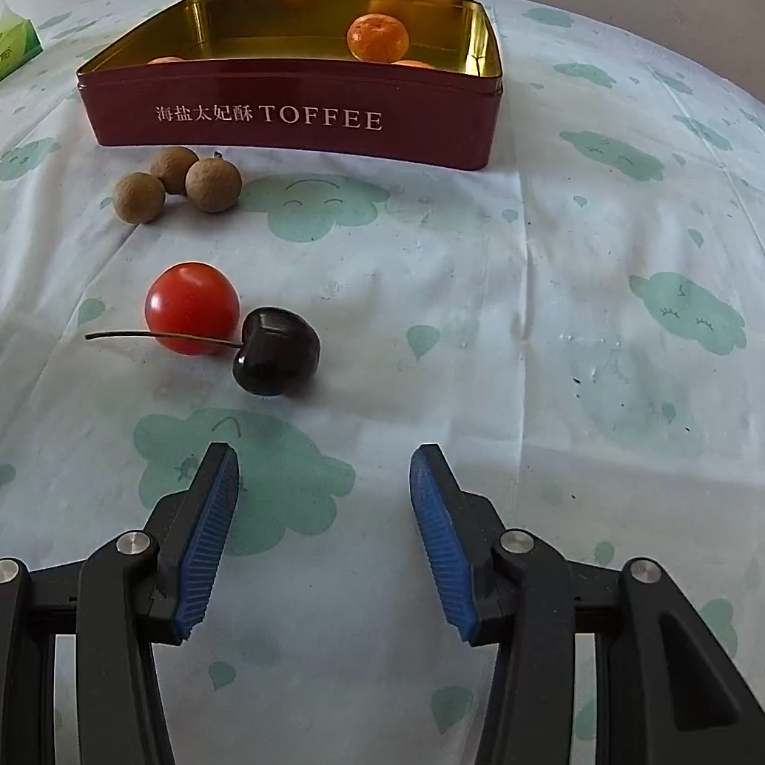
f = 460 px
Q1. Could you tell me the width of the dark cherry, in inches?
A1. 0.9

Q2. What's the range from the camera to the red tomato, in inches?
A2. 5.4

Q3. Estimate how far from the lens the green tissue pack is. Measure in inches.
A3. 13.5

